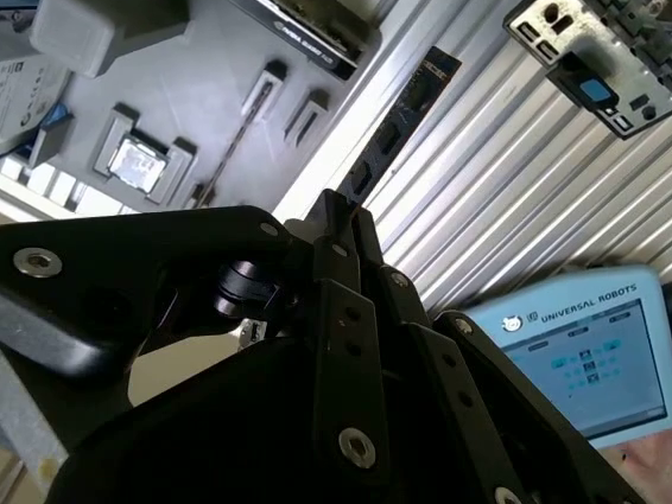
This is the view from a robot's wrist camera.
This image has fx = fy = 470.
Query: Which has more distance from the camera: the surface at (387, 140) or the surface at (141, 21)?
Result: The surface at (141, 21) is deeper.
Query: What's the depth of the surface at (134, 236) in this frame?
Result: Depth: 8.5 centimeters.
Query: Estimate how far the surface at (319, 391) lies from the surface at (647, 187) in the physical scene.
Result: Roughly 41.0 centimeters.
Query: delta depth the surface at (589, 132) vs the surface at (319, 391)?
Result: Depth difference is 28.9 centimeters.
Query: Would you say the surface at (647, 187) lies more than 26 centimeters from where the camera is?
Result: yes
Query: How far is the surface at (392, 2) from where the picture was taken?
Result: That's 30.8 centimeters.
